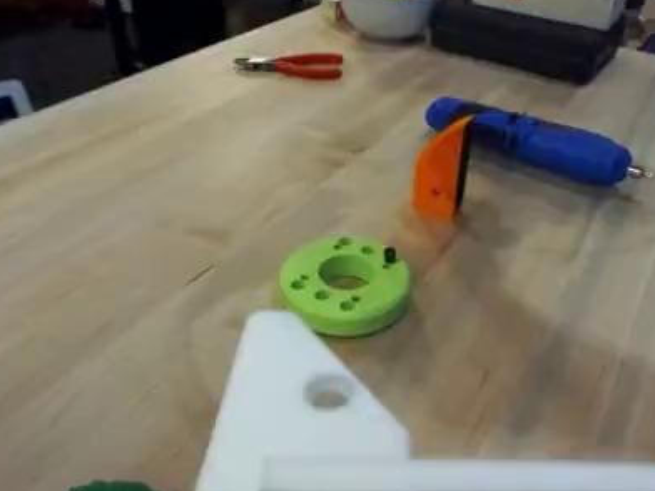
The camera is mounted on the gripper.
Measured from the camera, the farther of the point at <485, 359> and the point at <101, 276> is the point at <101, 276>.
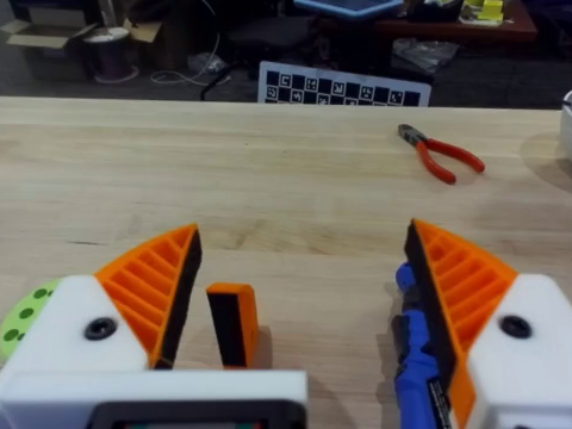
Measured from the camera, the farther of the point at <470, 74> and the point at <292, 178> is the point at <470, 74>.
